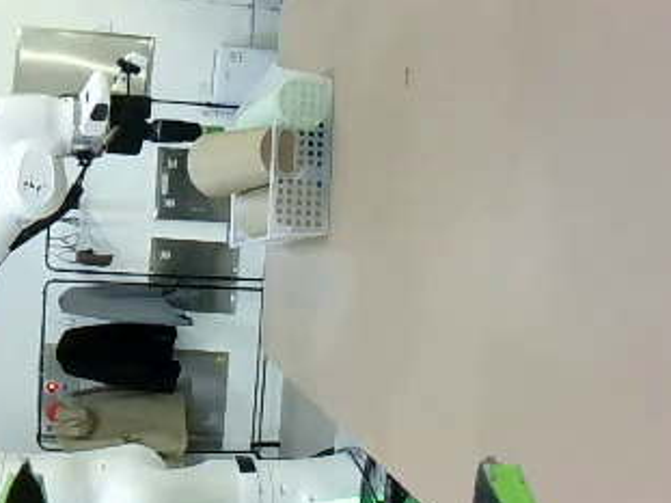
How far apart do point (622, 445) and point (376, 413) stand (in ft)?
1.232

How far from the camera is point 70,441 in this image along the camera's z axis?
12.637ft

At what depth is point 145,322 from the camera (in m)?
4.104

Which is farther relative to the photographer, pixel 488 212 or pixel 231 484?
pixel 231 484

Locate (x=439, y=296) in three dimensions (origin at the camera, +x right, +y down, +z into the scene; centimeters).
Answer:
(8.1, 3.5, 61.0)

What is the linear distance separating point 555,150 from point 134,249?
153.54 inches

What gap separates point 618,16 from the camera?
0.391 meters

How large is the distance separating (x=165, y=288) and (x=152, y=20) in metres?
1.500

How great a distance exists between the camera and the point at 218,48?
4.279 m

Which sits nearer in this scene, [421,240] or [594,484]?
[594,484]

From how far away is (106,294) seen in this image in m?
4.074

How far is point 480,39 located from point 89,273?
12.531 feet

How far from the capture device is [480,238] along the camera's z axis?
54.8cm

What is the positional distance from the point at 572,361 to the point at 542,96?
162mm

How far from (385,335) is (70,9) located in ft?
12.825

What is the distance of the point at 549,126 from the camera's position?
0.463 meters

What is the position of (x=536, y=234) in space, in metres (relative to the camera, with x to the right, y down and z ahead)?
(0.124, -0.010, 0.474)

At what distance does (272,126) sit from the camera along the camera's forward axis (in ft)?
2.890

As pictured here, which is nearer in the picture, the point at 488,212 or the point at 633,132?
the point at 633,132

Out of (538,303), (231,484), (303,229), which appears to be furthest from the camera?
(231,484)

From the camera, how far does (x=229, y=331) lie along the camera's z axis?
431.1 cm

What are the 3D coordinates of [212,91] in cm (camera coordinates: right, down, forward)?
(-67.8, -89.3, 427.7)

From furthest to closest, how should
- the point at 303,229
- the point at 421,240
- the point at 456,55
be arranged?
the point at 303,229 > the point at 421,240 > the point at 456,55
